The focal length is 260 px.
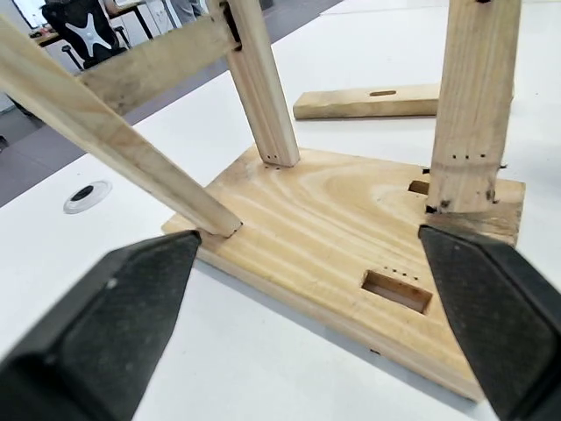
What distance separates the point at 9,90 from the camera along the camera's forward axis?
0.108 meters

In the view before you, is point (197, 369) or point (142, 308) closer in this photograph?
point (142, 308)

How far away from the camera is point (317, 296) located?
159 mm

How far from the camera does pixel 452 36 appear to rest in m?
0.130

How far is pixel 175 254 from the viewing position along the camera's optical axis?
83mm

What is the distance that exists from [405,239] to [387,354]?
7.1cm

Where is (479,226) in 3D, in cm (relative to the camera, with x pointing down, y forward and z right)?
(0.1, 16.8, 12.0)

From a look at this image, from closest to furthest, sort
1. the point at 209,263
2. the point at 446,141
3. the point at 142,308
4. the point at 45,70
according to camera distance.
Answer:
the point at 142,308 → the point at 45,70 → the point at 446,141 → the point at 209,263

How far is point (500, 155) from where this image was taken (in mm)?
151

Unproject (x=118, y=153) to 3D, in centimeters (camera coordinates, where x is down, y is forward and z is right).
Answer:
(-3.7, 13.8, -8.9)

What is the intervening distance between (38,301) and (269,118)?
26.4 cm

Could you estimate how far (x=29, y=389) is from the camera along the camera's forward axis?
0.138 ft

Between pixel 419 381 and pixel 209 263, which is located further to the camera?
pixel 209 263

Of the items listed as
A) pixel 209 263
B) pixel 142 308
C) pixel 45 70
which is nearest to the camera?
pixel 142 308

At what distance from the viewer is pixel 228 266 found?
0.201 m

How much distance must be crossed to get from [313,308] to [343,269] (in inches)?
1.20

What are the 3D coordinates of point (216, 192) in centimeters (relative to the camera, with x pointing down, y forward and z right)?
(-3.1, 25.2, -6.9)

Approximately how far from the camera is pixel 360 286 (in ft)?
0.520

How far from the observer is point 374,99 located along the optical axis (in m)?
0.323

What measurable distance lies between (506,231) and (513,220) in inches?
0.67

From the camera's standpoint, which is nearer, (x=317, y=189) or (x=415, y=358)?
(x=415, y=358)

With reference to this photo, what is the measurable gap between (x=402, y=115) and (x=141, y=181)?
0.300 m

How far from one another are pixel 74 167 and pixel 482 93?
50.4 centimetres
